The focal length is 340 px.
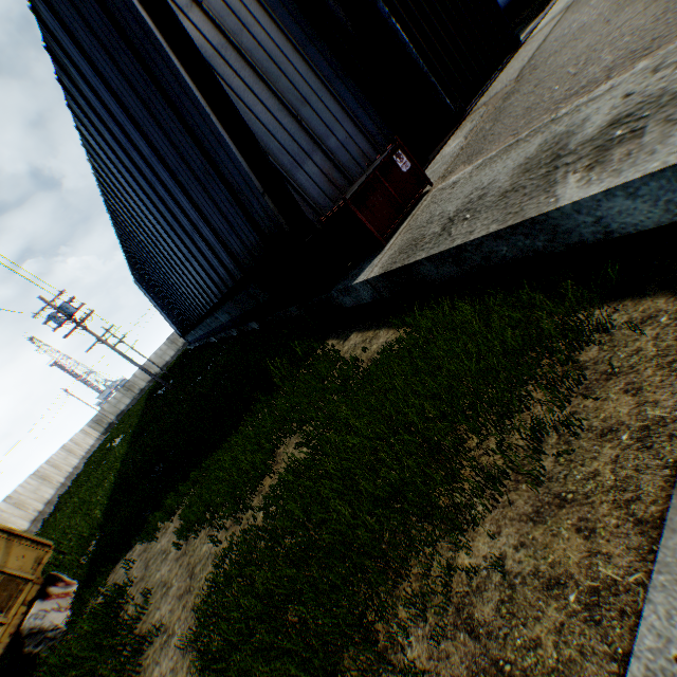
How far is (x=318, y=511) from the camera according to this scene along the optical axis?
12.0 ft

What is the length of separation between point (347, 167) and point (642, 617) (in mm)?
8737

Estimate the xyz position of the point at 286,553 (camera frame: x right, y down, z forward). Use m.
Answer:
(-0.56, 2.31, 3.63)

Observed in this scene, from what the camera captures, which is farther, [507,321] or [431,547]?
[507,321]

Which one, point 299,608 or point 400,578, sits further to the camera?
point 299,608

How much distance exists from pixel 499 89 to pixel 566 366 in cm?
963

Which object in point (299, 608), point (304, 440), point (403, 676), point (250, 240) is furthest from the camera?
point (250, 240)

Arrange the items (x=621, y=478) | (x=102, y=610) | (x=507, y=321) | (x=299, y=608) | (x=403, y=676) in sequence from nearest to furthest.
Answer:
(x=621, y=478) → (x=403, y=676) → (x=299, y=608) → (x=507, y=321) → (x=102, y=610)

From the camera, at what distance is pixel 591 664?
1612mm

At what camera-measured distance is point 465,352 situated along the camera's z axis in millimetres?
3547

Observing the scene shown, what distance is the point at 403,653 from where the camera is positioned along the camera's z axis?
215 centimetres

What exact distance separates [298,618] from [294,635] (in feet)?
0.98

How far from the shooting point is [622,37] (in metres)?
4.97

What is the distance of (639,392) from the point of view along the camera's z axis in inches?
88.8

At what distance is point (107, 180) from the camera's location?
17.7 meters

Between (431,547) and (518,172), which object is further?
(518,172)

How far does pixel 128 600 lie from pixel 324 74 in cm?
1150

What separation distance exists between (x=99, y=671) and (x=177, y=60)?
32.3 feet

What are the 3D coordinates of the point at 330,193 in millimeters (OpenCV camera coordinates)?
(-188, -3448, 8023)

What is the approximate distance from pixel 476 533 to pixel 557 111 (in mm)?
5668

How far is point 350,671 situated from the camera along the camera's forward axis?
2236 millimetres

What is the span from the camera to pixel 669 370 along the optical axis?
7.27ft

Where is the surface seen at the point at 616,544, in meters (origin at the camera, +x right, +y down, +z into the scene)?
(1.51, 1.12, 1.84)
